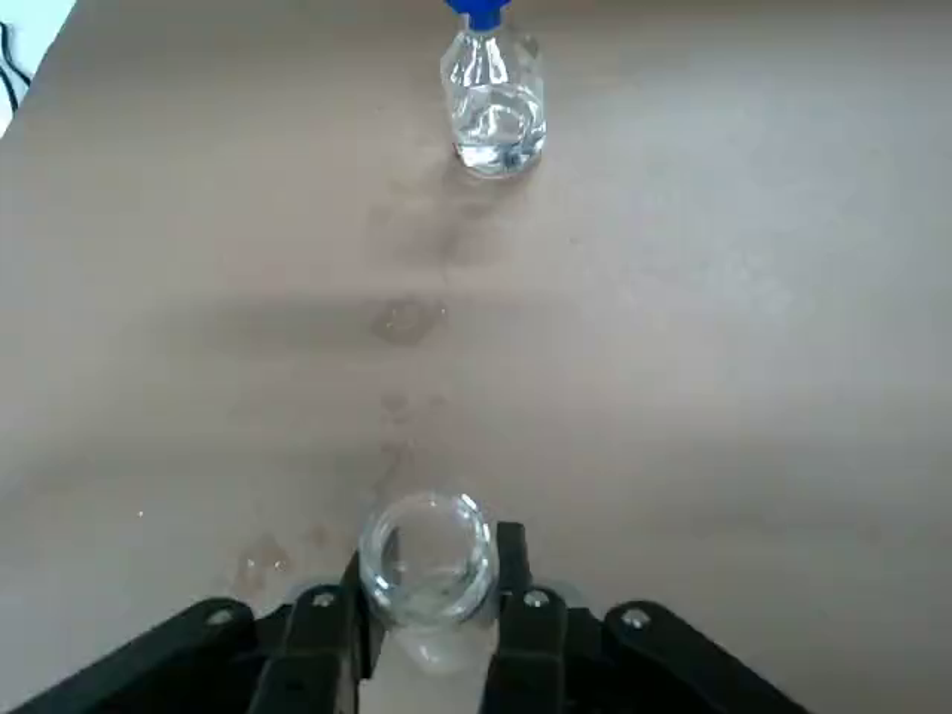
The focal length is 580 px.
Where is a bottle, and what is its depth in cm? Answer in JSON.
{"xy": [494, 113], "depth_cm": 32.2}
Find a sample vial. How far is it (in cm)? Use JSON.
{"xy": [429, 539], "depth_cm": 12.8}
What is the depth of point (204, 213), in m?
0.38
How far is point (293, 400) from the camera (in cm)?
30.8
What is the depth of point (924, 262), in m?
0.29
